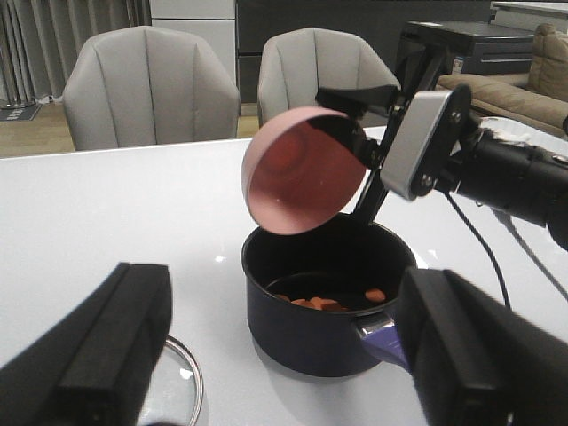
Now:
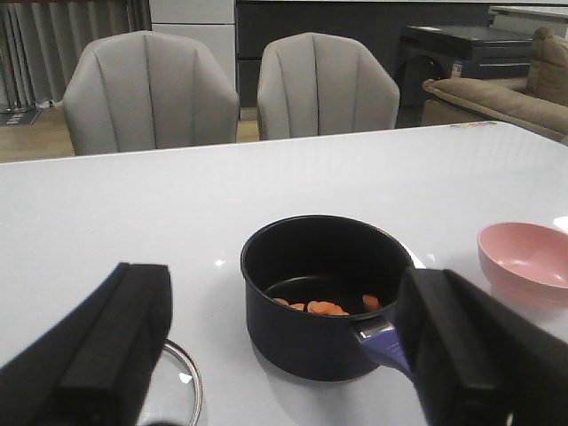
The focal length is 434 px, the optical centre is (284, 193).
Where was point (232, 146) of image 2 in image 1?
[232, 142]
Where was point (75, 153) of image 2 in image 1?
[75, 148]
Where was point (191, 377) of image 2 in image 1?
[192, 373]
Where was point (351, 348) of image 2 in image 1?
[353, 344]
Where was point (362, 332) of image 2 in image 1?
[364, 328]
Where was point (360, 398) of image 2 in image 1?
[361, 394]
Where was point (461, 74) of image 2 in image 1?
[462, 70]
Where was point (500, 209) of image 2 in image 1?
hidden
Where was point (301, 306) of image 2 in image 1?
[302, 302]
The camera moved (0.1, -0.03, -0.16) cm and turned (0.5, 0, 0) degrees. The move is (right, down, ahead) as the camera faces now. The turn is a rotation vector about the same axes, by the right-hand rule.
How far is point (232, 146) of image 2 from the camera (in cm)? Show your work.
In image 1: (232, 142)
Lens distortion: small
Without the rotation = (232, 142) rotated by (-0.5, 0, 0) degrees = (232, 146)
Shift in x = 232 - 232 = 0 px, too small to triangulate
Depth by eye ≈ 93.4 cm
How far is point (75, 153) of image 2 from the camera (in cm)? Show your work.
In image 1: (75, 148)
Lens distortion: small
Without the rotation = (75, 148) rotated by (-0.5, 0, 0) degrees = (75, 152)
Shift in y = 152 - 153 = -1 px, too small to triangulate
Depth by eye ≈ 122.7 cm
